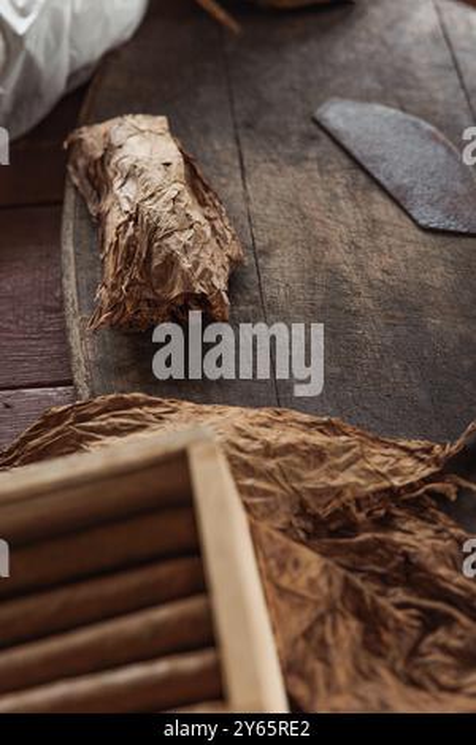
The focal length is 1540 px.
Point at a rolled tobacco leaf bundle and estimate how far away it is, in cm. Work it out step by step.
Location: (153, 224)
Endpoints: (113, 119), (184, 316)
Apparent size = sqrt((184 - 113)**2 + (316 - 119)**2) = 209 px
Real size ~ 15.0 cm
Depth = focal length * real size / apparent size = 1540 * 15.0 / 209 = 110.5 cm
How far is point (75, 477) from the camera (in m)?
0.843
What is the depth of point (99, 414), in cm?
103.5
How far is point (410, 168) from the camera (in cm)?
122.6
